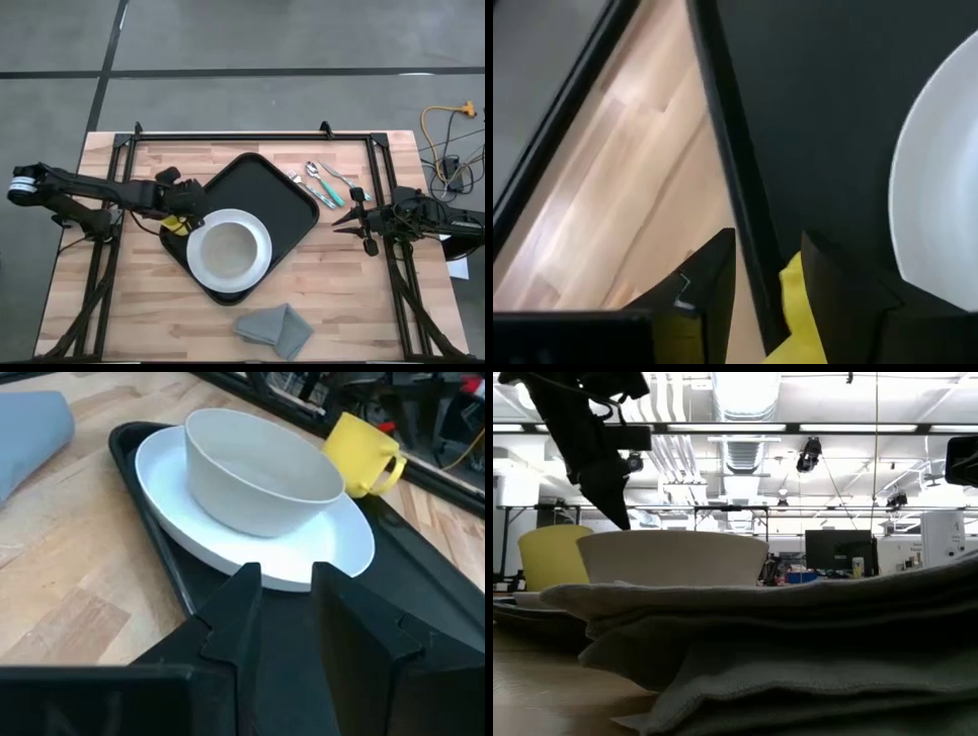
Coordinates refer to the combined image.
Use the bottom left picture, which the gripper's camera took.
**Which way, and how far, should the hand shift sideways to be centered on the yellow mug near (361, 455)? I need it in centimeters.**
12.2 cm to the right

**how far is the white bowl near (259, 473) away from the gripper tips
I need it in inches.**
about 14.8 in

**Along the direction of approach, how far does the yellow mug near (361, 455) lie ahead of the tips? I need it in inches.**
about 16.4 in

